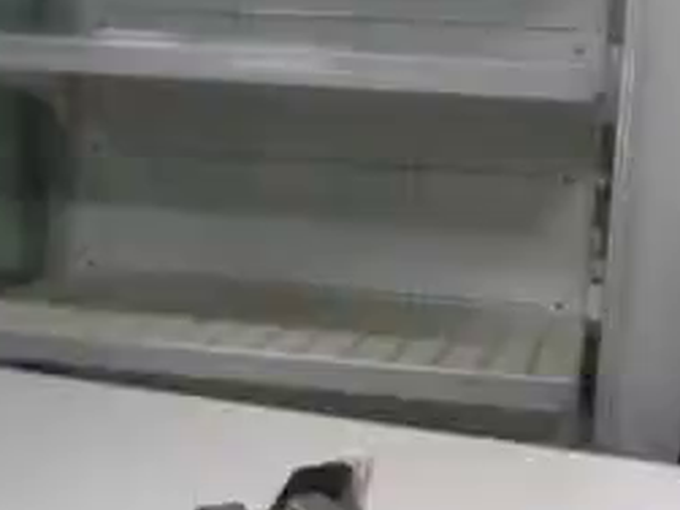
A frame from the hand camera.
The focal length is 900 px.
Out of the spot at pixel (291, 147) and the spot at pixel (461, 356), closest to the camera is the spot at pixel (461, 356).
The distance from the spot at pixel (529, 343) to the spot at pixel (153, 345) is 19 inches.
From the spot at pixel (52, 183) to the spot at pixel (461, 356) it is 32 inches.
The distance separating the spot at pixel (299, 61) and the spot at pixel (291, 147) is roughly 16 inches.
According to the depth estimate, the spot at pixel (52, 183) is 64 inches from the camera.
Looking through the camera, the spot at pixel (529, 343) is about 48 inches away.
